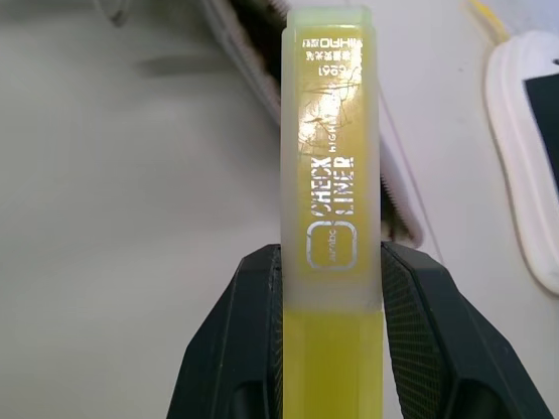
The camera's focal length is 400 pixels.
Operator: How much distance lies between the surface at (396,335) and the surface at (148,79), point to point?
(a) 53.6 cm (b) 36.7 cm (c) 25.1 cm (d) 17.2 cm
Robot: d
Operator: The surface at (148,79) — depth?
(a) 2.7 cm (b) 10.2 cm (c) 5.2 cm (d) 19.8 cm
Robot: d
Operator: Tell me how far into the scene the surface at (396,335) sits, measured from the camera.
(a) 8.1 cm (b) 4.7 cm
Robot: a
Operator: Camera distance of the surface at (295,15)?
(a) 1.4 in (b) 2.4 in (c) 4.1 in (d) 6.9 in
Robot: c
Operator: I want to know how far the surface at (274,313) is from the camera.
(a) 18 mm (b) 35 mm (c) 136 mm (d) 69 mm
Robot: d
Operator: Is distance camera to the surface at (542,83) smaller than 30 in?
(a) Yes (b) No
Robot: a
